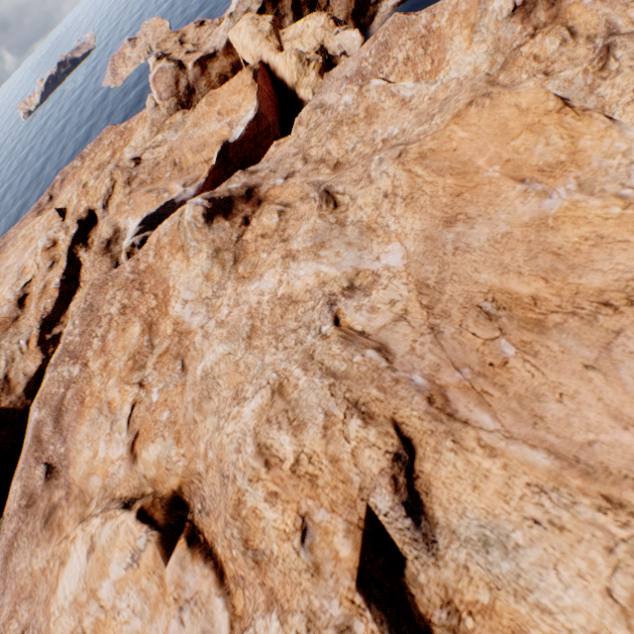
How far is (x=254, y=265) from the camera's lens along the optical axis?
20.5m

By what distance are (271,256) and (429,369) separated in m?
12.0

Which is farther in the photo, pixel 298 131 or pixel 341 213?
pixel 298 131

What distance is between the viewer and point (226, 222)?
21688 mm

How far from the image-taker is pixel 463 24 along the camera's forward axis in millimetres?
25641

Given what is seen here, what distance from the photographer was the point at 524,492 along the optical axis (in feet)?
28.7

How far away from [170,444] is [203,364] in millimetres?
4391

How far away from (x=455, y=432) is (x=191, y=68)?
57.5 metres

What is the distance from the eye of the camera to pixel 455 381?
1111 cm

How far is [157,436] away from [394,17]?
124 feet

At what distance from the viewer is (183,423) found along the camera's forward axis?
17.0 m

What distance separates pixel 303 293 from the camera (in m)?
16.1

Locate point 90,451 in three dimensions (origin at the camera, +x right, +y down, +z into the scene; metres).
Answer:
(-13.43, 7.97, 18.81)

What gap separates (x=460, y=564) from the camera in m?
9.71

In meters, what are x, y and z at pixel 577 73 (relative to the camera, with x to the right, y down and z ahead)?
(17.60, -16.46, 21.45)

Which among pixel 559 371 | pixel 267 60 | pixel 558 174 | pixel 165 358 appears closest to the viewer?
pixel 559 371

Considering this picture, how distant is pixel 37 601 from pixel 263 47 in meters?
50.5

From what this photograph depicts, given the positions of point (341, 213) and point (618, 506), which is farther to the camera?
point (341, 213)

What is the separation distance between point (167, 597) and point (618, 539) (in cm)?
1480

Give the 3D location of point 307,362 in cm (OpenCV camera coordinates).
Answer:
(-39, 185, 1302)

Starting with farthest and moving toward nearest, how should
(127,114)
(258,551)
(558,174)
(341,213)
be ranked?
(127,114) → (341,213) → (558,174) → (258,551)

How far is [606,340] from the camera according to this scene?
10.5m

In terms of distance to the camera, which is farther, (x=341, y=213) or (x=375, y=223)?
(x=341, y=213)
